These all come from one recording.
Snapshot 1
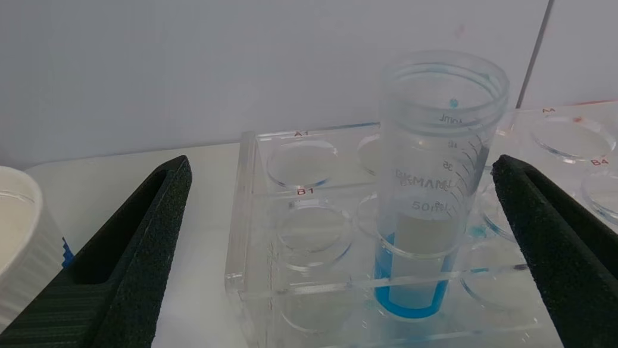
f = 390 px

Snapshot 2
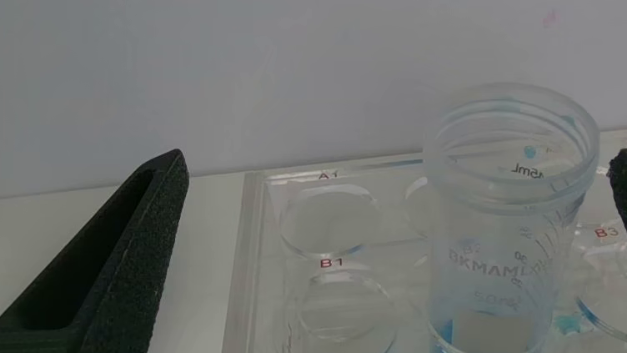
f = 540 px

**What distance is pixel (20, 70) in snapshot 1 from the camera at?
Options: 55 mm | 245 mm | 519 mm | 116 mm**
245 mm

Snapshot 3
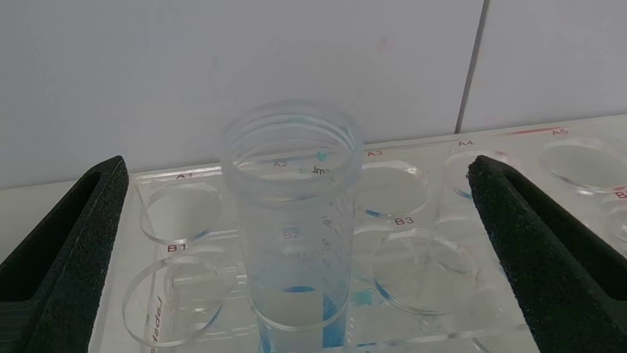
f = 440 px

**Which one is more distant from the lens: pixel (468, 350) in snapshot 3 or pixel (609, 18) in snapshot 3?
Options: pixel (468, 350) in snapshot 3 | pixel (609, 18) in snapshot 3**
pixel (609, 18) in snapshot 3

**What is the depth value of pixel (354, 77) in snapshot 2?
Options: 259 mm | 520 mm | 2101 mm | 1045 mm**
259 mm

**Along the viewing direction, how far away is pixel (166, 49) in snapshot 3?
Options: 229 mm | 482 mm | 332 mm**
229 mm

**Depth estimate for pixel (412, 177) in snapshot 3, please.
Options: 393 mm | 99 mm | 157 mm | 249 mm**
249 mm

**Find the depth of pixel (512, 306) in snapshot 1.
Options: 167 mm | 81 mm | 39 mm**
167 mm

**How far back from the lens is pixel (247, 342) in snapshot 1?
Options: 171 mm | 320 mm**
171 mm

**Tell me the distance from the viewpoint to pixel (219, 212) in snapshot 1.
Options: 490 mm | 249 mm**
249 mm

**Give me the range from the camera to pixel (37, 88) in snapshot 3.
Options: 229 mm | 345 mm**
229 mm

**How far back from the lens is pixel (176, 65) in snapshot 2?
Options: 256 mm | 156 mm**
256 mm

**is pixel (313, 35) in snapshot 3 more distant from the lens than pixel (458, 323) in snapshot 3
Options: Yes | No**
Yes

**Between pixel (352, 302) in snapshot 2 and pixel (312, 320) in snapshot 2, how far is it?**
16 mm

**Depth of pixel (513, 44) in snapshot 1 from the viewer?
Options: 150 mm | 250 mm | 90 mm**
250 mm

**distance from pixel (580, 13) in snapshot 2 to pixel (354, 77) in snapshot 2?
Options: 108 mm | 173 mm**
108 mm

